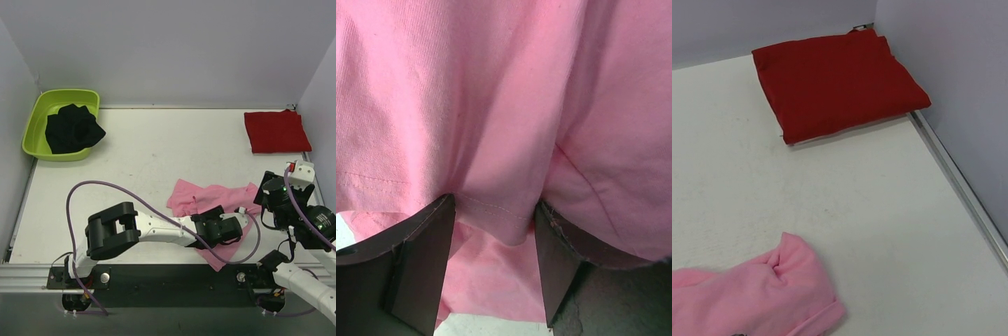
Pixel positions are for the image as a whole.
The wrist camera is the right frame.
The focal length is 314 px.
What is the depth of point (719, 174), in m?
0.428
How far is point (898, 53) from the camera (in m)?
0.589
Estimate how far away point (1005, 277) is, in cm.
36.0
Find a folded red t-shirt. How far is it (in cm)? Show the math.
Location: (836, 83)
Opposite edges: (767, 98), (901, 63)
Apparent size = √((901 - 767)² + (98 - 63)²) = 138 px
Real size ≈ 21.2 cm
Depth = focal length × real size / apparent size = 314 × 21.2 / 138 = 48.2 cm
